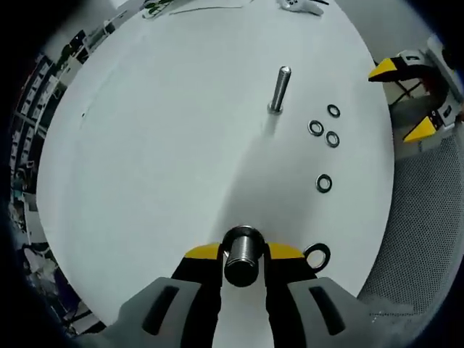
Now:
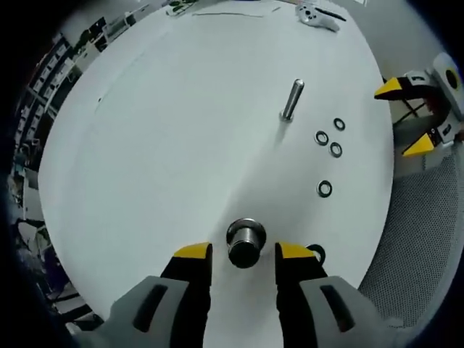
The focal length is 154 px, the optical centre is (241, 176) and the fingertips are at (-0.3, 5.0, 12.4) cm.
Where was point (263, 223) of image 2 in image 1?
[260, 229]
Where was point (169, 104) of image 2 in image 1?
[152, 109]
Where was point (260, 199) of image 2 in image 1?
[255, 200]
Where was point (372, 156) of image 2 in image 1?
[371, 142]
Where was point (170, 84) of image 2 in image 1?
[151, 87]
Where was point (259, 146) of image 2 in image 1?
[249, 143]
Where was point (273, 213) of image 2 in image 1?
[271, 213]
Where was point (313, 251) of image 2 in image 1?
[317, 251]
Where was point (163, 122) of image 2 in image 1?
[148, 128]
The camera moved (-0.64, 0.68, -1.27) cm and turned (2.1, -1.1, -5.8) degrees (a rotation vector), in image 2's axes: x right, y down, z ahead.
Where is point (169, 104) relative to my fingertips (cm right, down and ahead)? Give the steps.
In image 1: (152, 109)
Lens distortion: too large to triangulate
Depth by eye ≈ 18.3 cm
Right of the camera ≈ -10.2 cm
Down from the camera ≈ -10.1 cm
From the fingertips = (right, down, depth) - fingertips = (-10.2, -10.1, 18.3) - (-0.3, 5.0, 12.4) = (-9.9, -15.1, 5.9) cm
Between the fingers? no
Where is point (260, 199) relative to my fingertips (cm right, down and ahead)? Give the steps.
In image 1: (255, 200)
Lens distortion: small
With the camera's turn undone = (255, 200) rotated by (-2.1, 1.1, 5.8) degrees = (255, 207)
Parallax in y = 207 - 199 = 8 px, too small to triangulate
Depth by eye ≈ 15.4 cm
Right of the camera = (x - centre x) × depth / focal length = (260 - 241) × 15.4 / 154 = 1.9 cm
Down from the camera = (y - centre y) × depth / focal length = (199 - 176) × 15.4 / 154 = 2.3 cm
From the fingertips = (right, down, depth) - fingertips = (1.9, 2.3, 15.4) - (-0.3, 5.0, 12.4) = (2.2, -2.7, 3.0) cm
Between the fingers? no
